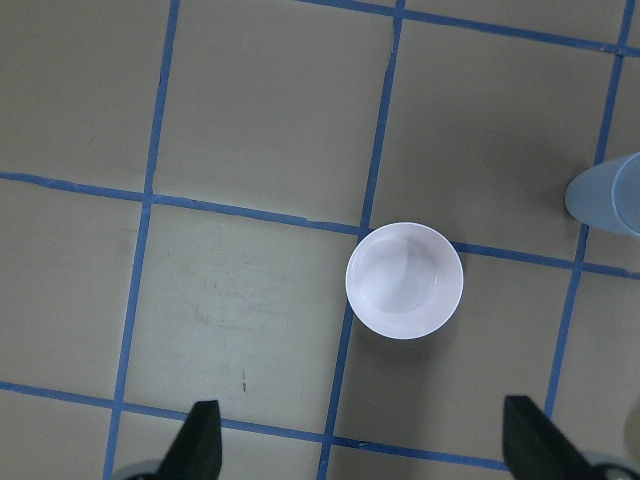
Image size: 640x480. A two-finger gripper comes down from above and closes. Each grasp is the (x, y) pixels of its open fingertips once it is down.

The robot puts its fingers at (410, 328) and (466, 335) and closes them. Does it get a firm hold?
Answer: No

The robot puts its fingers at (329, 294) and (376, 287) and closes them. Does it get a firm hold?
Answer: Yes

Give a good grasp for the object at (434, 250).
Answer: [[415, 281], [471, 286]]

